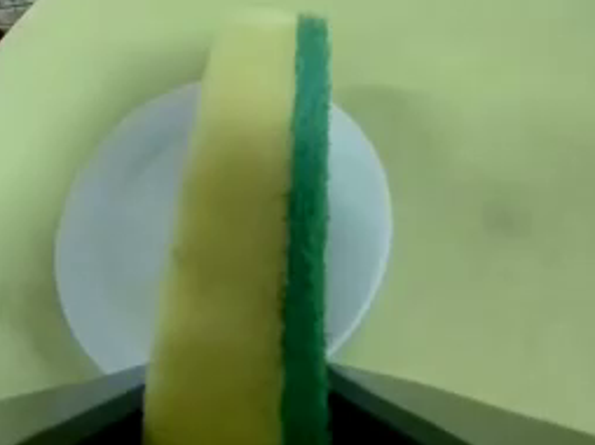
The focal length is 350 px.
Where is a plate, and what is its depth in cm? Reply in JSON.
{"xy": [113, 237], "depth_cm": 16.1}
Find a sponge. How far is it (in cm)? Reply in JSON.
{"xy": [235, 394], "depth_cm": 7.1}
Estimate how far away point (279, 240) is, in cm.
8.5
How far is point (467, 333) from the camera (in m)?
0.118
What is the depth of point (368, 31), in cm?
19.5
